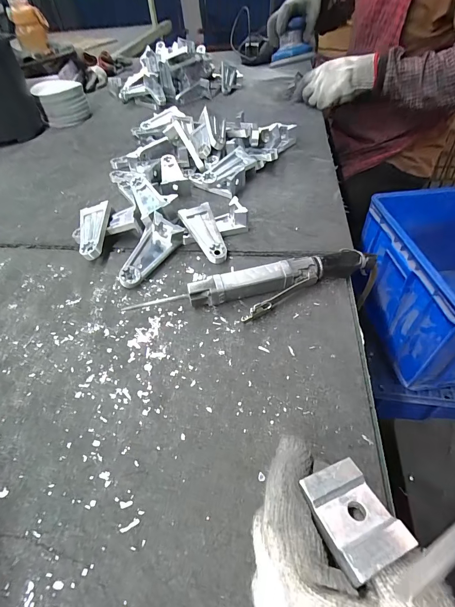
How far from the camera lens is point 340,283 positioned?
0.371 meters

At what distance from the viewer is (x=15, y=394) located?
297 millimetres

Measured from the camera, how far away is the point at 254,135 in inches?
20.91

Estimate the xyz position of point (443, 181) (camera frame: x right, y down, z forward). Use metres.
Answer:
(1.004, -0.565, 1.464)

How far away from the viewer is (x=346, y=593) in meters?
0.131

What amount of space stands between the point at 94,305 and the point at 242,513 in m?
0.263

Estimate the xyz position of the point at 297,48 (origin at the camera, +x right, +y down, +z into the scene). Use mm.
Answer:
(169, -617, 763)

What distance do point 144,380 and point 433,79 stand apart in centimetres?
81.3

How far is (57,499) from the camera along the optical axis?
23.8 centimetres

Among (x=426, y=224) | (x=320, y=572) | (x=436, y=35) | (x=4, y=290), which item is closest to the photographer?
(x=320, y=572)

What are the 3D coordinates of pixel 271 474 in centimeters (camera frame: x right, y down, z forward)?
(2.4, 9.6, 17.6)

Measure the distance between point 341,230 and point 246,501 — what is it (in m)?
0.335

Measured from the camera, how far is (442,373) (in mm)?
704

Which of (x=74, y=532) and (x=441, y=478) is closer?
(x=74, y=532)

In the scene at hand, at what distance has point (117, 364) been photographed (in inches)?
12.32

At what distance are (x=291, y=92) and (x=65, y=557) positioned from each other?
98.4 cm

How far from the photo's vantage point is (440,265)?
98.3cm

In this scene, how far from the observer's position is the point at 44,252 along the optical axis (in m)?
0.432

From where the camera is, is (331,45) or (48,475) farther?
(331,45)

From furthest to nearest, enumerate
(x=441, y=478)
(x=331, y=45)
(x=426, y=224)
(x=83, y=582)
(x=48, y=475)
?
(x=331, y=45) > (x=426, y=224) > (x=441, y=478) > (x=48, y=475) > (x=83, y=582)

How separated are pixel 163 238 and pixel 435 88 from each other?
676 mm

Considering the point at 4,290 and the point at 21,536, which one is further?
the point at 4,290

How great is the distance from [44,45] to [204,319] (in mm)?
1204
